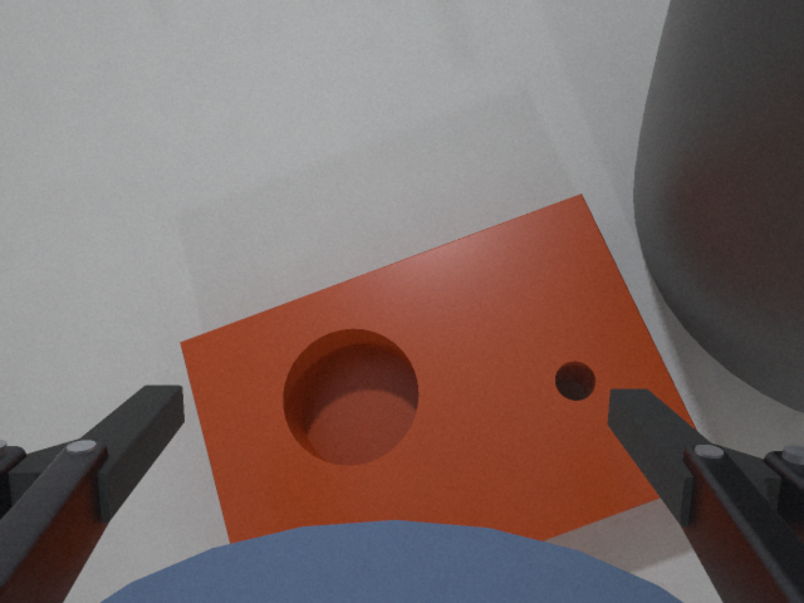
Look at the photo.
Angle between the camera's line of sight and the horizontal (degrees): 71
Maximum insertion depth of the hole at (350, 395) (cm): 2
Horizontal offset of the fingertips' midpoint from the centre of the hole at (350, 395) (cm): 2
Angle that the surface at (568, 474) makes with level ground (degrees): 0
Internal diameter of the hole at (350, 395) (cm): 4
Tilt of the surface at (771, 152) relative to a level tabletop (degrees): 89
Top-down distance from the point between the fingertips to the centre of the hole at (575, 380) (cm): 5
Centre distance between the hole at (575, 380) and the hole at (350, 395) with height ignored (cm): 6
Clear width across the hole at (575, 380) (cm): 1
